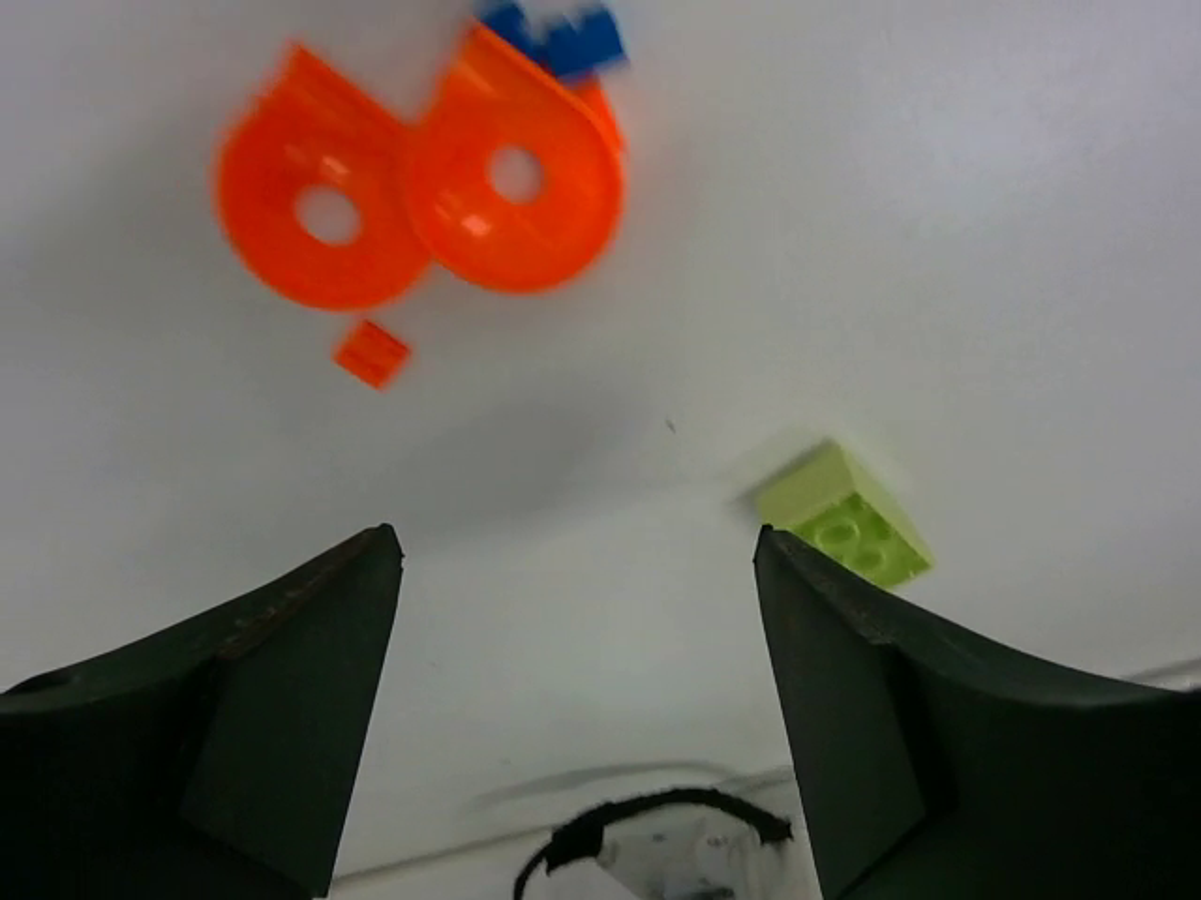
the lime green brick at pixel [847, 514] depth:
21.3 centimeters
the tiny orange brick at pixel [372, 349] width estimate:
1.7 centimeters
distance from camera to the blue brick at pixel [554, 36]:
15.1 centimeters
